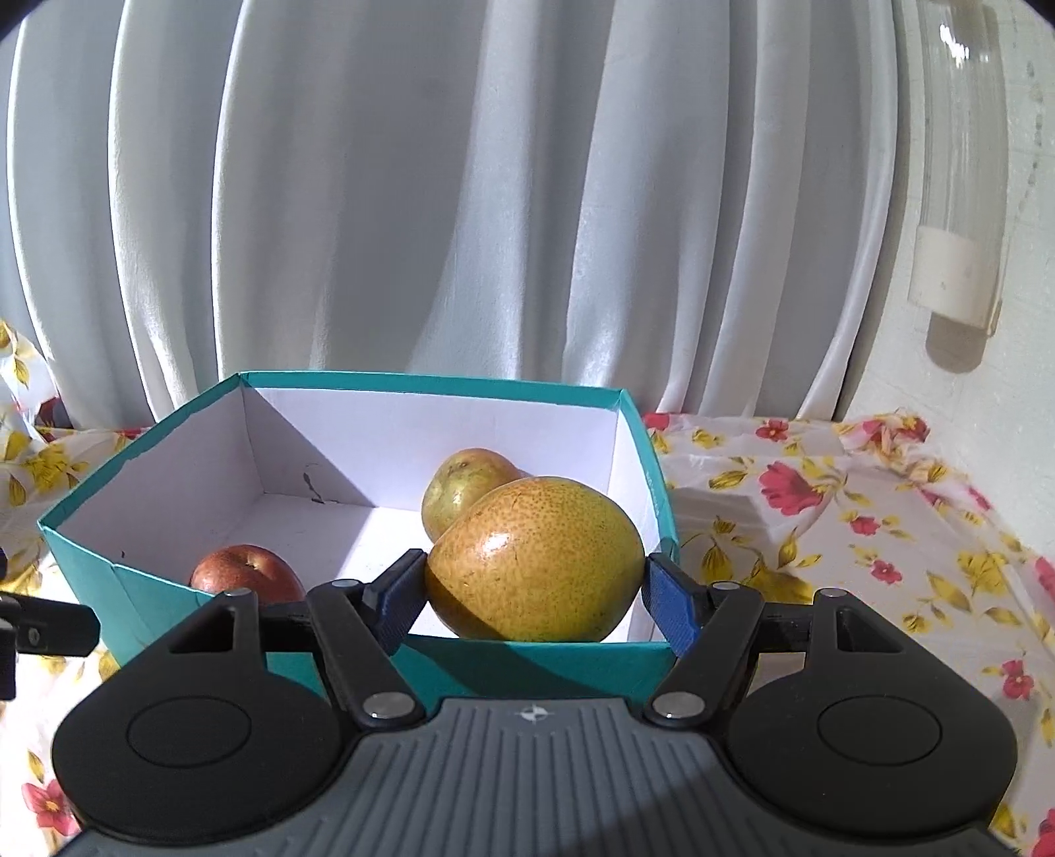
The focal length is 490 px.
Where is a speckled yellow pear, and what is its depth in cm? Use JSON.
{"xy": [533, 560], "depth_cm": 11.6}
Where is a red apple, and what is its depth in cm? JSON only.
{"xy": [248, 572], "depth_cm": 21.8}
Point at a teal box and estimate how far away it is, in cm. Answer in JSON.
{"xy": [158, 596], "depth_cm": 13.6}
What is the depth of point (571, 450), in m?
0.33
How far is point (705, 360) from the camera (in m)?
0.50
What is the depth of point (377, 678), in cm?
6.2
